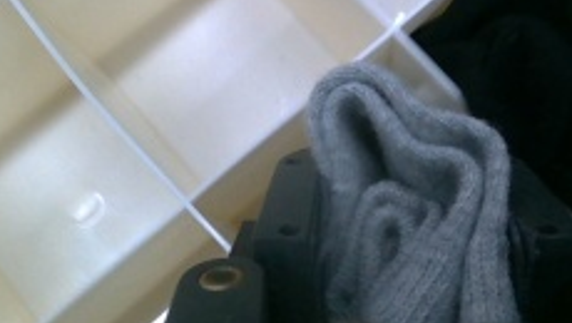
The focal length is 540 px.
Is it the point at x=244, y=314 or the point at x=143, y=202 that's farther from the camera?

the point at x=143, y=202

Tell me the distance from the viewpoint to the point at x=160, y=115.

16.4 centimeters

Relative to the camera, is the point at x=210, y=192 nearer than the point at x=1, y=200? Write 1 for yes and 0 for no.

1

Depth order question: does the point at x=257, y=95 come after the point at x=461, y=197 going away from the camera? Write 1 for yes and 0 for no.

1

